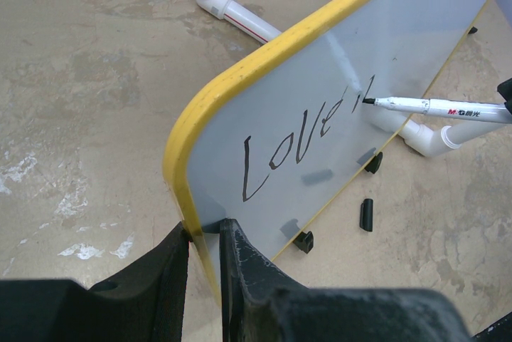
(1) Along the tool's pointing axis, how far past the tip is the marker located at column 452, row 110?
Solution: Only counting the approach direction, the marker located at column 452, row 110 is forward of the fingertip plane by 5.9cm.
(2) In image terms, is the whiteboard located at column 286, row 139 left of the end effector? (yes/no)
Solution: No.
(3) Robot self-check: advance 5cm in gripper direction; still short of the whiteboard located at column 286, row 139? (yes/no)
Solution: No.
(4) Horizontally speaking, is the marker located at column 452, row 110 right of the tool tip? (yes/no)
Solution: Yes.
